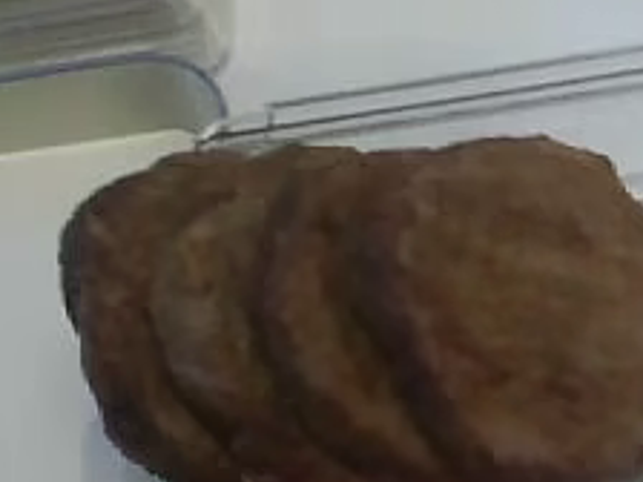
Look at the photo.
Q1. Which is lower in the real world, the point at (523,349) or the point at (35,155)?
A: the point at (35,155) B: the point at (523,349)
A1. A

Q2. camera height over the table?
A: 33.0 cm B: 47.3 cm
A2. A

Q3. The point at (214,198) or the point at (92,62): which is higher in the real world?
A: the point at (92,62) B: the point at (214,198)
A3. B

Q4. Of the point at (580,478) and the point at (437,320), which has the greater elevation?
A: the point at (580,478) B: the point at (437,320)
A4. B

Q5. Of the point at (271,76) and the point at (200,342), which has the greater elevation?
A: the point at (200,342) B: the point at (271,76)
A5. A

